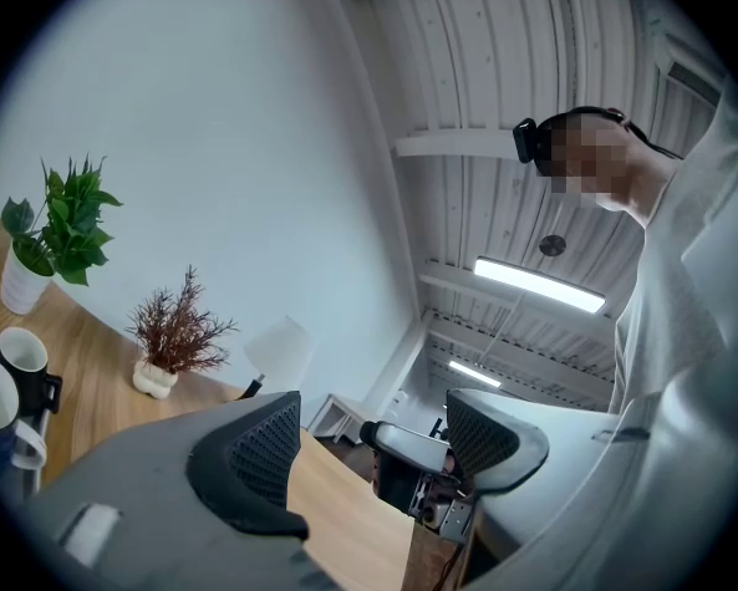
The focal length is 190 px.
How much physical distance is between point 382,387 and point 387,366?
31.1 centimetres

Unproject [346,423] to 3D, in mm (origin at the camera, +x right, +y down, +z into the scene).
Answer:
(-296, 1686, 2185)

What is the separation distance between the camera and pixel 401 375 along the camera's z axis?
8.310ft

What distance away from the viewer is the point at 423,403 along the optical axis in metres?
3.168

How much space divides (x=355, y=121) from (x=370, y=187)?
0.538m

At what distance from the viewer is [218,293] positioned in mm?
824

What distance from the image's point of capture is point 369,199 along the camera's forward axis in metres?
1.482

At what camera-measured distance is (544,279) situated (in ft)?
3.562

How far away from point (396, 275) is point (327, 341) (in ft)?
3.592

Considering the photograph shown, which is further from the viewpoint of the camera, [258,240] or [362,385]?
[362,385]

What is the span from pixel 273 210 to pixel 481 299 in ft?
7.370

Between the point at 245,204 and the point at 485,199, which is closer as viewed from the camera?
the point at 245,204

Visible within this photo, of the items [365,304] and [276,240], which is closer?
[276,240]

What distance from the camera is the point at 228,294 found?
868mm

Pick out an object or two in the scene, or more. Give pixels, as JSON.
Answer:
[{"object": "cups", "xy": [16, 355]}]

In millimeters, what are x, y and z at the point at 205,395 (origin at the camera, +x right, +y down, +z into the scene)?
(-493, 303, 425)

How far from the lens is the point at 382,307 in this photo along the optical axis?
6.939 feet

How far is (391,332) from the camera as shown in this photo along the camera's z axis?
2456mm
